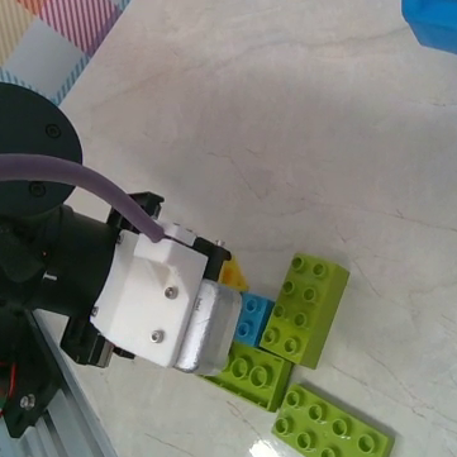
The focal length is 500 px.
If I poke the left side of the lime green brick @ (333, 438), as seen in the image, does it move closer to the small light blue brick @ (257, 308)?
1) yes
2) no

2

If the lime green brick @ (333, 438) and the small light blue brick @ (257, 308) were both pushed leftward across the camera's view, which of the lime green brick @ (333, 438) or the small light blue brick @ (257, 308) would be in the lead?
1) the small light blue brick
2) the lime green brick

1

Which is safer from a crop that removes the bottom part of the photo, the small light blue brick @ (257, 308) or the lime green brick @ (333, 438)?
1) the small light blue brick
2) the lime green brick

1

